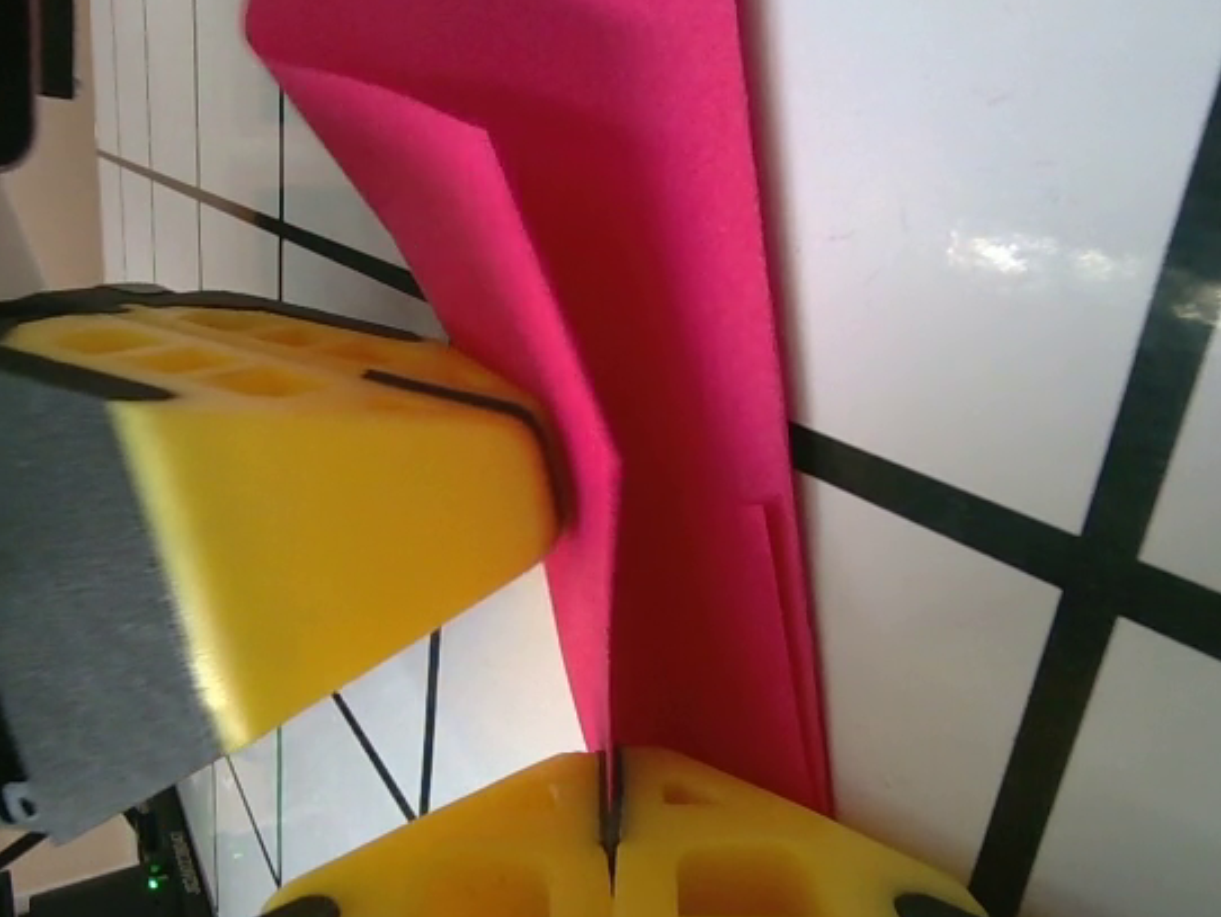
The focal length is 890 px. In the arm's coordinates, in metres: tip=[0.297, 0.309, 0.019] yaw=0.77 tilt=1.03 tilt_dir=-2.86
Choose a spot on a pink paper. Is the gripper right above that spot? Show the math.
Pink paper: at (521, 86)
Spot straight below the gripper: (686, 780)
Error right in the picture ≈ -0.013 m
Error up in the picture ≈ 0.078 m
Picture right, in the arm's axes = (cos(yaw), sin(yaw)) = (cos(0.77), sin(0.77)) = (0.718, 0.696)
Picture up, in the arm's axes = (-sin(yaw), cos(yaw)) = (-0.696, 0.718)
Move = error right × picture right + error up × picture up = -0.013 × (0.718, 0.696) + 0.078 × (-0.696, 0.718) = (-0.064, 0.047) m
New position = tip + move = (0.297, 0.309) + (-0.064, 0.047) = (0.233, 0.356) m
Length of the move = √((-0.064)² + 0.047²) = 0.079 m
Lined up (within 0.02 m)? 0.079 ≥ 0.02, so no
